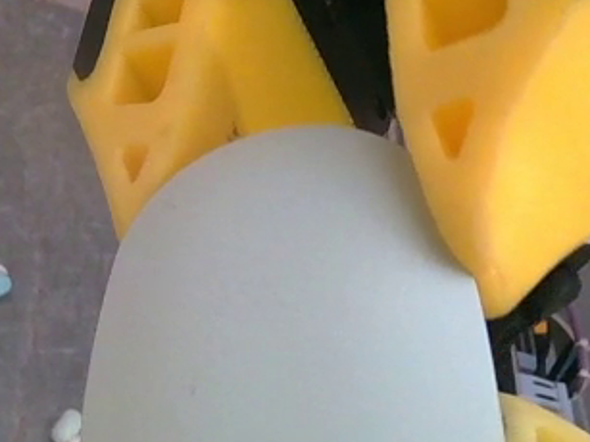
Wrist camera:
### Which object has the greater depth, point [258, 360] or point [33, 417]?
Point [33, 417]

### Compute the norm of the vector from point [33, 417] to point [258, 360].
41.7 centimetres

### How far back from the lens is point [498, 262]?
8.0 centimetres

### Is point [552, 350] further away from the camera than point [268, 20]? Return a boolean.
True

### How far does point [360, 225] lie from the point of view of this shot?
8.1 centimetres

